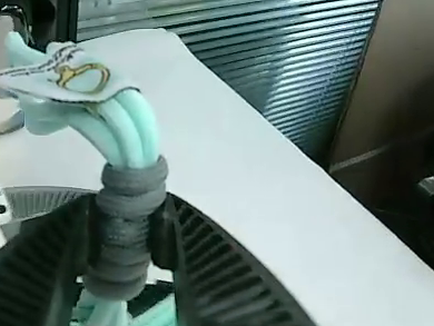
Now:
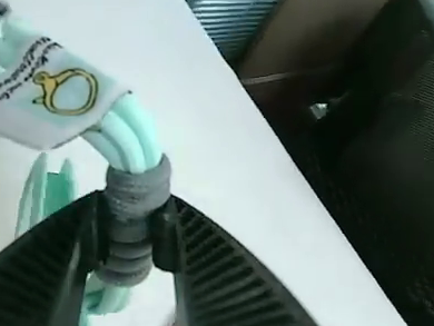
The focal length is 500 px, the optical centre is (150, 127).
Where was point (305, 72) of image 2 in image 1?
[404, 139]
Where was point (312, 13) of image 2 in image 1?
[391, 81]
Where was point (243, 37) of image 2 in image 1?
[325, 119]
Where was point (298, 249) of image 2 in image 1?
out of view
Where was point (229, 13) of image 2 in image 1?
[305, 101]
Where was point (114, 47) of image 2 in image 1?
[192, 169]
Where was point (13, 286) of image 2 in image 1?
on the gripper
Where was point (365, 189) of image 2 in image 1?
out of view
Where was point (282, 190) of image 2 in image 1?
[404, 284]
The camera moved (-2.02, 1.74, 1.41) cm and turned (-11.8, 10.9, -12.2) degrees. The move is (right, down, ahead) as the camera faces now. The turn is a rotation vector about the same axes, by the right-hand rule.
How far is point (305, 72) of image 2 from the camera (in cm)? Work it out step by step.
Same point in image 1: (404, 139)
Lens distortion: small
With the camera's turn undone = (404, 139) rotated by (11.8, -10.9, 12.2) degrees = (298, 79)
Shift in x = 298 - 305 = -7 px, too small to triangulate
Depth: about 151.6 cm
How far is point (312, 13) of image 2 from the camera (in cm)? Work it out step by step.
Same point in image 1: (391, 81)
Lens distortion: small
With the camera's turn undone = (391, 81) rotated by (11.8, -10.9, 12.2) degrees = (303, 22)
Shift in x = 303 - 312 = -9 px, too small to triangulate
Depth: about 127.8 cm
